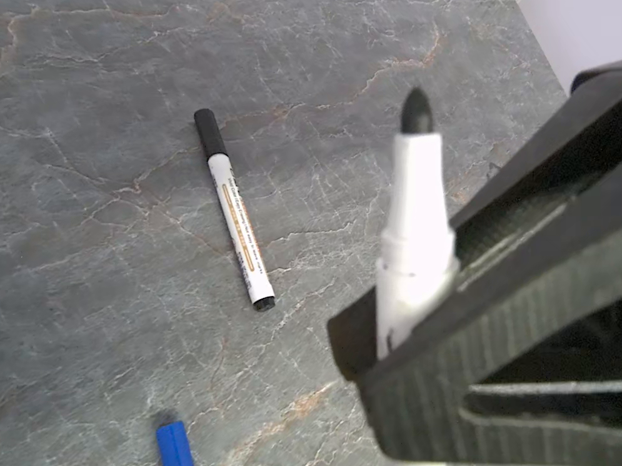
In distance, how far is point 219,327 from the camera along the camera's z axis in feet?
0.879

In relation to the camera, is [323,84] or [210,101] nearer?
[210,101]

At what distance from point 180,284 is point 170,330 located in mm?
27

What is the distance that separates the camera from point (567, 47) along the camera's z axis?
24.48 inches

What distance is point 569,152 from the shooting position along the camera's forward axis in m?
0.075

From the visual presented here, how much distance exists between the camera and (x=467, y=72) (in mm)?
486

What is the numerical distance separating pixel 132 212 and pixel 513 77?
1.573 ft

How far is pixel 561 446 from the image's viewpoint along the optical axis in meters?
0.060

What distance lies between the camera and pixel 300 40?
39.8 centimetres

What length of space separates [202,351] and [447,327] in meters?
0.221

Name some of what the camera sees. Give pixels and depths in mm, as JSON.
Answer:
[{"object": "uncapped pen", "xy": [414, 188], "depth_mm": 61}]

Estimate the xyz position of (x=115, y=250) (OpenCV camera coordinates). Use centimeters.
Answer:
(-10.8, 1.1, 26.7)

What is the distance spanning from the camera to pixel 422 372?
0.199 ft

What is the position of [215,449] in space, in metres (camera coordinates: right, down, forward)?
(-0.050, 0.112, 0.238)

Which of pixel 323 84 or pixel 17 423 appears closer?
pixel 17 423

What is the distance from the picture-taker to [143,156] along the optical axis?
0.979ft

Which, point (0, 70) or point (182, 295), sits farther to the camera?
point (0, 70)

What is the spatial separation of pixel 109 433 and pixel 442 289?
219 millimetres
